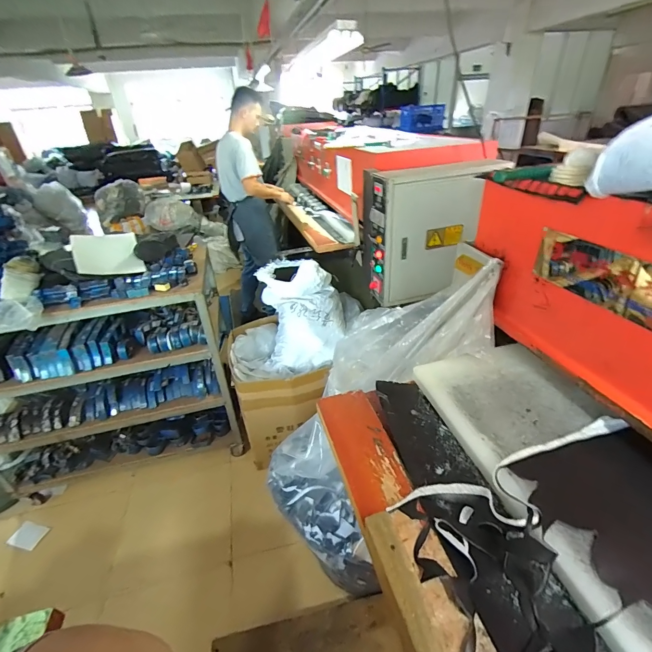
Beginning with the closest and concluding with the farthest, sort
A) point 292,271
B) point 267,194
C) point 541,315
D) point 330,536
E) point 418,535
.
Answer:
point 418,535, point 541,315, point 330,536, point 292,271, point 267,194

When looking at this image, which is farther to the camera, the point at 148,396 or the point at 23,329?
the point at 148,396

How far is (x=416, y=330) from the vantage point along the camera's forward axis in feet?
3.254

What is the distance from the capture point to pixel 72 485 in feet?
5.299

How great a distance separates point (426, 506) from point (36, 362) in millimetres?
1389

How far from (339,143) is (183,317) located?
110.5cm

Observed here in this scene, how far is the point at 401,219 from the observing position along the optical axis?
49.54 inches

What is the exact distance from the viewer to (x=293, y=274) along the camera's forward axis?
1.702 meters

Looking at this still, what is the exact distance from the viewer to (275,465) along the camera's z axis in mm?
1216

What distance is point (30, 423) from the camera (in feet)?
4.619

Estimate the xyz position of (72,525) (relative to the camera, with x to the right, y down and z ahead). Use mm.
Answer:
(-1062, 836, 1457)

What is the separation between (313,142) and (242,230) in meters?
0.730

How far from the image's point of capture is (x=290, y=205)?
7.496 ft

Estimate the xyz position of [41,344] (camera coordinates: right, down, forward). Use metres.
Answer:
(-1.082, 0.070, 1.324)

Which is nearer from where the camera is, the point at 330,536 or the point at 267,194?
the point at 330,536

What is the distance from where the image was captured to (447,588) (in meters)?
0.475

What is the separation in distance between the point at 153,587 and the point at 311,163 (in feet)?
7.821

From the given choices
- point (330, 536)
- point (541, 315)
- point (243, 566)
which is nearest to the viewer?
point (541, 315)

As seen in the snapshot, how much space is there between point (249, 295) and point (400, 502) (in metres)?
2.297

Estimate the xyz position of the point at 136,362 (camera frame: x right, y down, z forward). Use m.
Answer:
(-0.771, 0.150, 1.415)

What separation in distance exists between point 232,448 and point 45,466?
805mm

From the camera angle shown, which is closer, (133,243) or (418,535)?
(418,535)

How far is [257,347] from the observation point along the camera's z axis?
70.76 inches
